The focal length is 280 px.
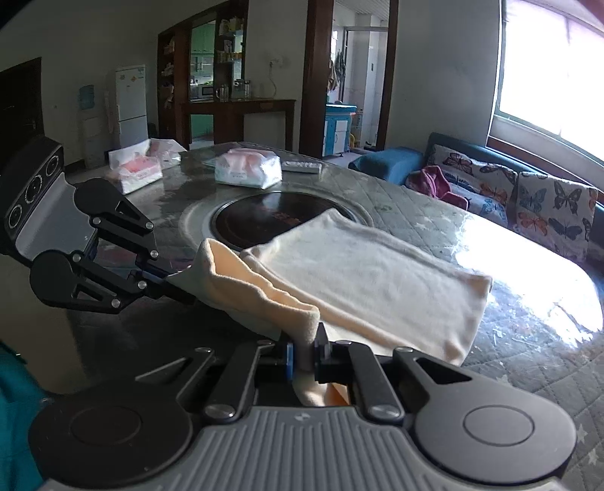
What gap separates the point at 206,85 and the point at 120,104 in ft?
5.615

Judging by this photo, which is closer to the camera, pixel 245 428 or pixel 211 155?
pixel 245 428

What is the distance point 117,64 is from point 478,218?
5.301 m

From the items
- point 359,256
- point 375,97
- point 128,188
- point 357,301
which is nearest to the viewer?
point 357,301

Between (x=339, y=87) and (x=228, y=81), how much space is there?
1690mm

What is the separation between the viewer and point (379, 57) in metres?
3.541

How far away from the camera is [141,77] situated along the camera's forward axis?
308.8 cm

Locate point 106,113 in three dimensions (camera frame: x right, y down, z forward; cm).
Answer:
(-317.7, -240.1, 325.9)

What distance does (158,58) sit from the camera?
3.455 m

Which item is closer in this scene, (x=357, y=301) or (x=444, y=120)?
(x=357, y=301)

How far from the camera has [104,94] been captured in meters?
3.049

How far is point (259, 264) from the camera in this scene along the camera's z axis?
32.9cm

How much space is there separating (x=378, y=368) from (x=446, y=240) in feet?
1.394

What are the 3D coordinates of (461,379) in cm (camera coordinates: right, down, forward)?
(4.6, 3.4, 6.7)

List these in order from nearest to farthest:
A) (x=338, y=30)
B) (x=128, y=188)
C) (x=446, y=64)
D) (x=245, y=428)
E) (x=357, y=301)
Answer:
(x=245, y=428) → (x=357, y=301) → (x=128, y=188) → (x=446, y=64) → (x=338, y=30)

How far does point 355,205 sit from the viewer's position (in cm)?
52.0

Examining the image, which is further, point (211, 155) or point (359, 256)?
point (211, 155)

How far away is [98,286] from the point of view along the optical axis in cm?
19.7

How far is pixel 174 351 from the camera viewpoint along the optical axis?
22.8 centimetres

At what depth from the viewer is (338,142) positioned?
3474 millimetres

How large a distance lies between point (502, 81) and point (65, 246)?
9.916 feet

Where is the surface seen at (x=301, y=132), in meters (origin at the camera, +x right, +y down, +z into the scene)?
(-0.005, -1.249, 2.507)

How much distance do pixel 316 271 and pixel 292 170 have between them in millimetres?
415
